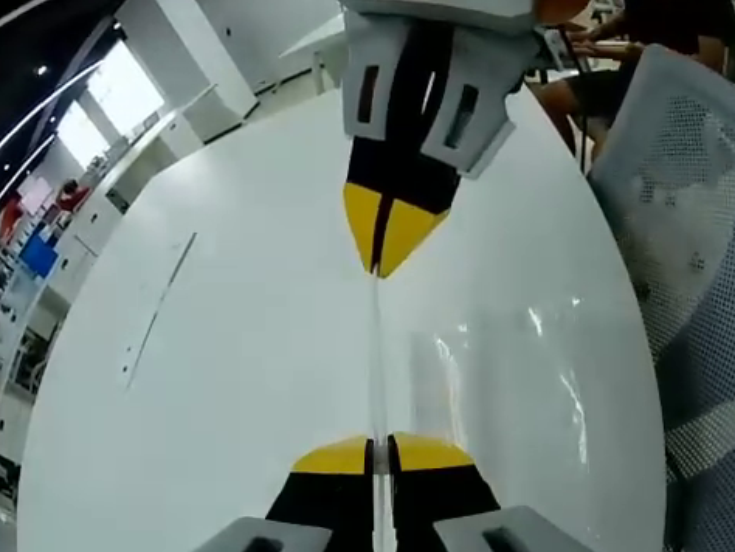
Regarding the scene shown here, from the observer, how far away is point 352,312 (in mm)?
289

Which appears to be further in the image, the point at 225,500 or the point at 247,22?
the point at 247,22

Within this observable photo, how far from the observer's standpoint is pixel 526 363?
0.674 ft

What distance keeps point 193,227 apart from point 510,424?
0.573 metres

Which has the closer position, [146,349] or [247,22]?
[146,349]

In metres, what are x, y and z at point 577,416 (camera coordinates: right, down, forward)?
(0.138, 0.092, 0.168)

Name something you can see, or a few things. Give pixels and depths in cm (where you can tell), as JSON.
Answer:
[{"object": "clear plastic zip bag", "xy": [377, 360]}, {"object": "glossy white round tabletop", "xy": [225, 422], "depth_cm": 26.6}]

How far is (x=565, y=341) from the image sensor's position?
201 millimetres

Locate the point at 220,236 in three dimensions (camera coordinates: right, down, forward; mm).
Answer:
(-226, -61, 468)

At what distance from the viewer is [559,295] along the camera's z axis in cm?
22.3

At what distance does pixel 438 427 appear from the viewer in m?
0.204

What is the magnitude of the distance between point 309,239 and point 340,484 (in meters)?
0.322

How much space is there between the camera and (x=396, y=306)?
10.89 inches

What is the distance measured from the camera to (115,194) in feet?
7.941

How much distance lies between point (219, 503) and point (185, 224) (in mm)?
509

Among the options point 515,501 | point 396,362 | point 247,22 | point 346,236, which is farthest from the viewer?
point 247,22

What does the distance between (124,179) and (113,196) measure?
0.663 ft

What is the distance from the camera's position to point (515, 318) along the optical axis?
0.228 meters
